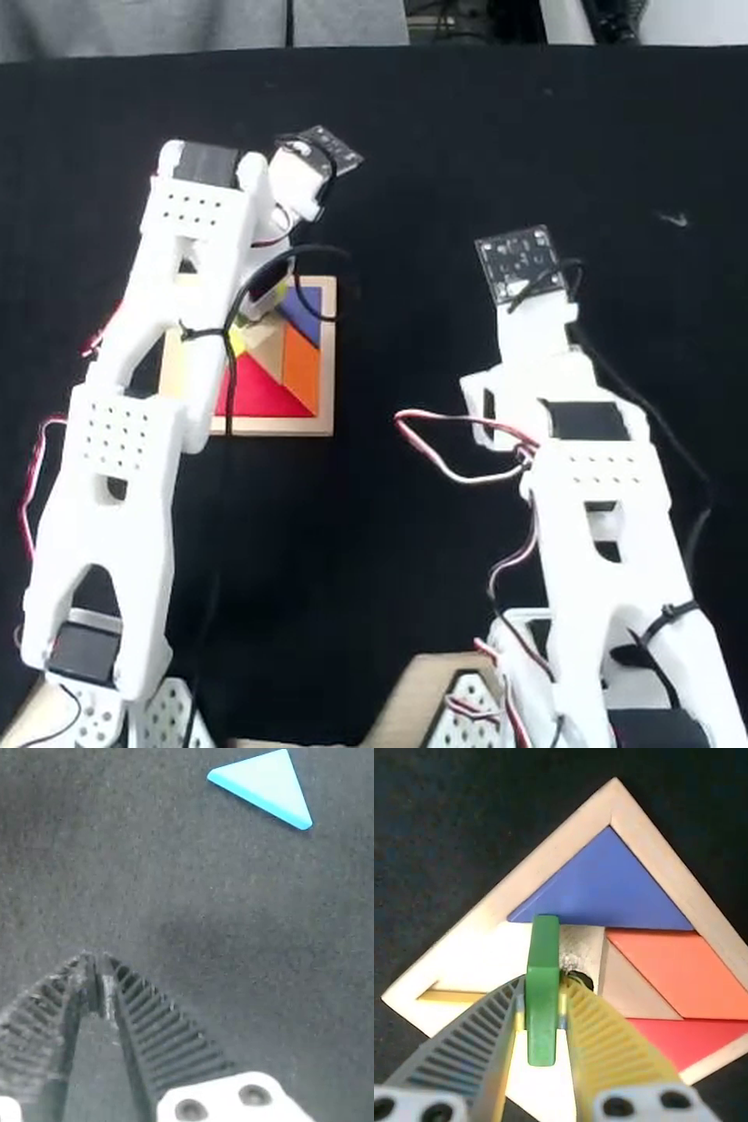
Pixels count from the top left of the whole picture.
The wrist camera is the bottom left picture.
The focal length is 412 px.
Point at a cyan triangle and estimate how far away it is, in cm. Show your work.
Position in the image: (266, 783)
Endpoints: (256, 805), (286, 749)
Size in pixels = sqrt((286 - 256)**2 + (805 - 749)**2) = 64 px
Physical size ~ 2.6 cm
Distance = focal length * physical size / size in pixels = 412 * 2.6 / 64 = 16.7 cm
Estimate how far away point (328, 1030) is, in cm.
17.9
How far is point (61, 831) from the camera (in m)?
0.174
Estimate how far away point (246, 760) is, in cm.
17.5
